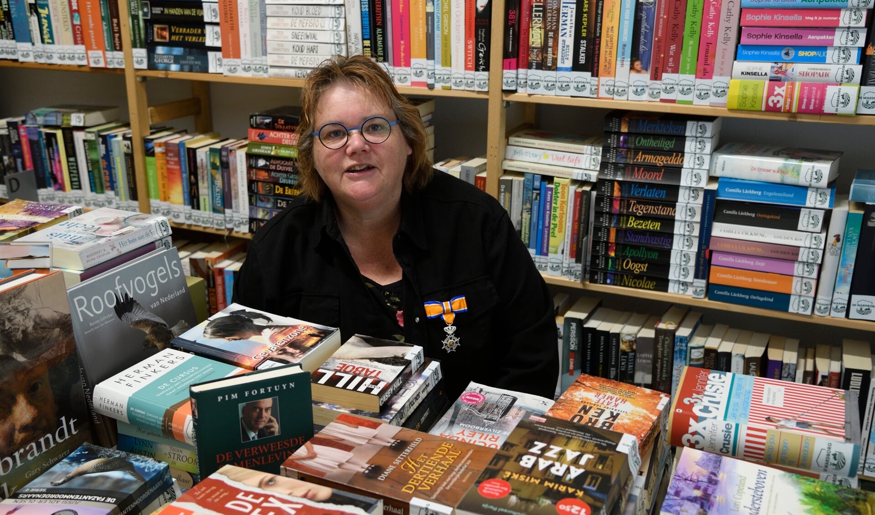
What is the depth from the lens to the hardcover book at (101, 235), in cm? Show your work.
Opposite edges: (12, 243), (170, 229)
Physical size across the view ≈ 31.4 cm
Size in pixels = √((170 - 12)² + (243 - 229)²) = 159 px
Focal length ≈ 720 px
Distance from the camera = focal length × physical size / size in pixels = 720 × 31.4 / 159 = 142.2 cm
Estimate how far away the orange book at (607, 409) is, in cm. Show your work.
Opposite edges: (568, 388), (665, 429)
Physical size across the view ≈ 16.6 cm
Size in pixels = √((665 - 568)² + (429 - 388)²) = 105 px
Distance from the camera = focal length × physical size / size in pixels = 720 × 16.6 / 105 = 113.8 cm
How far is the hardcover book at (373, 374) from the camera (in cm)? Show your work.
Opposite edges: (313, 372), (415, 372)
Physical size across the view ≈ 16.5 cm
Size in pixels = 415 - 313 = 102 px
Distance from the camera = focal length × physical size / size in pixels = 720 × 16.5 / 102 = 116.5 cm
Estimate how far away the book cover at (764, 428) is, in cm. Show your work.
Opposite edges: (670, 407), (860, 436)
Physical size across the view ≈ 28.0 cm
Size in pixels = √((860 - 670)² + (436 - 407)²) = 192 px
Distance from the camera = focal length × physical size / size in pixels = 720 × 28.0 / 192 = 105.0 cm
